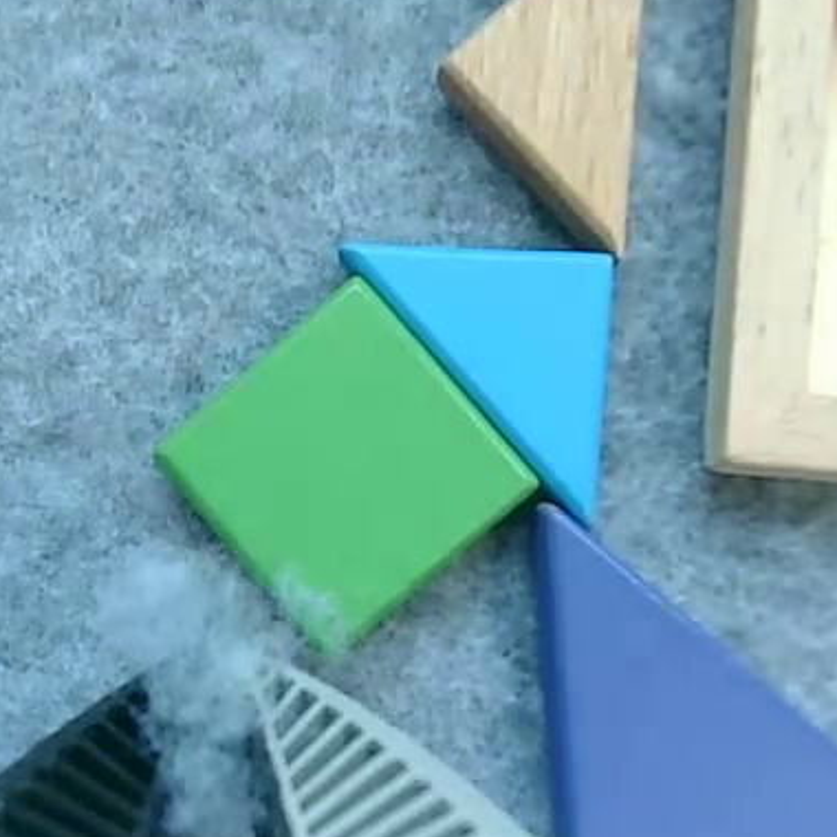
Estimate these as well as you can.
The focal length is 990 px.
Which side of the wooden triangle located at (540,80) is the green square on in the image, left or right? Left
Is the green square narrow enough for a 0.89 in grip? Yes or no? No
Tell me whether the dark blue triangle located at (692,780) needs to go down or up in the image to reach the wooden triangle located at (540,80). Up
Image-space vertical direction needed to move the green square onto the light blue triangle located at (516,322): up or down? Up
